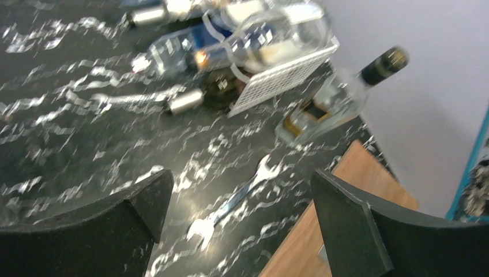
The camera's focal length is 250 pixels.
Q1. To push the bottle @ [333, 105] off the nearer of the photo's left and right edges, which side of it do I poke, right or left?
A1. Left

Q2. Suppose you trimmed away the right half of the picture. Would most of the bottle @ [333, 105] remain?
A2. No

